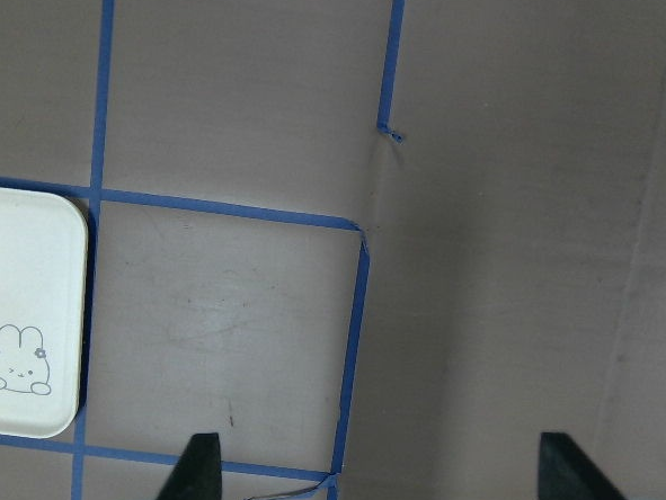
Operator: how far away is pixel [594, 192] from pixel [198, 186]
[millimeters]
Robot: 346
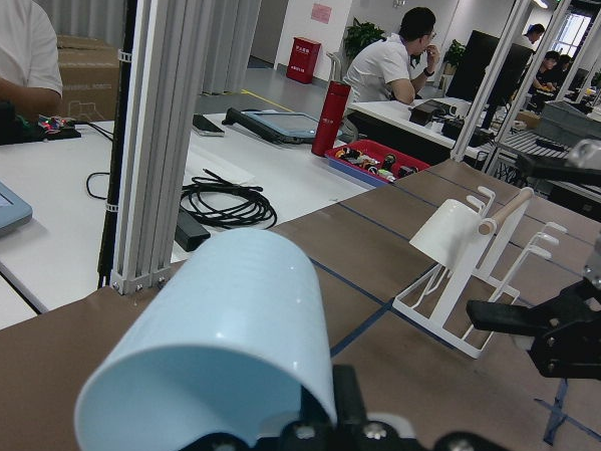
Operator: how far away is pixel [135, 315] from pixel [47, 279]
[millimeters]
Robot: 213
